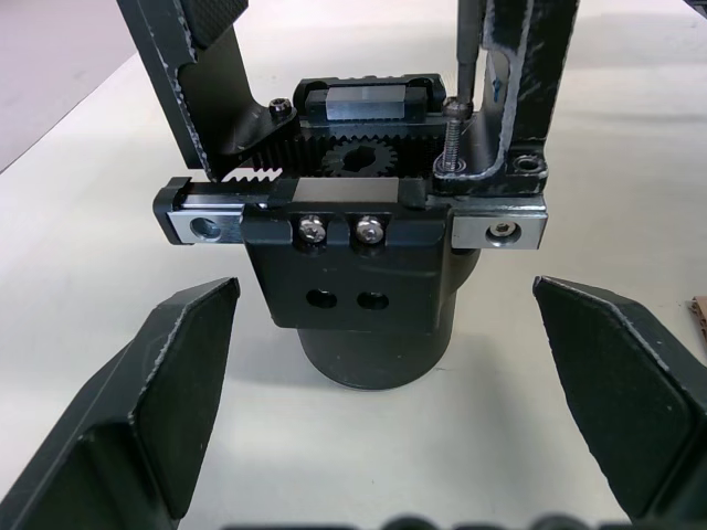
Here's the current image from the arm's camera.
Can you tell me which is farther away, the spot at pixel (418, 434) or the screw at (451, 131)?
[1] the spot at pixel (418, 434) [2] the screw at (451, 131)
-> [1]
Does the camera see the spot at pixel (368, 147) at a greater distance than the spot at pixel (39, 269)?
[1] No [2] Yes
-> [1]
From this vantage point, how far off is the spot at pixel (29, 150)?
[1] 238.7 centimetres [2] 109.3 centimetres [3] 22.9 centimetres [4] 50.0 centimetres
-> [3]
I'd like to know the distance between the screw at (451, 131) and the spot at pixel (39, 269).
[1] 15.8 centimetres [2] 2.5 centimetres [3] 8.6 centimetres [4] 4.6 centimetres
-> [1]
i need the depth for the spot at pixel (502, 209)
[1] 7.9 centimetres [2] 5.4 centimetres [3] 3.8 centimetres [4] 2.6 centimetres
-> [1]
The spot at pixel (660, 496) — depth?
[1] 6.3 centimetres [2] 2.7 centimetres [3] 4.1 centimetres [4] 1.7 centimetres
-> [1]
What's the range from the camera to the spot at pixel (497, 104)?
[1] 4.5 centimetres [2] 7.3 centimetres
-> [2]
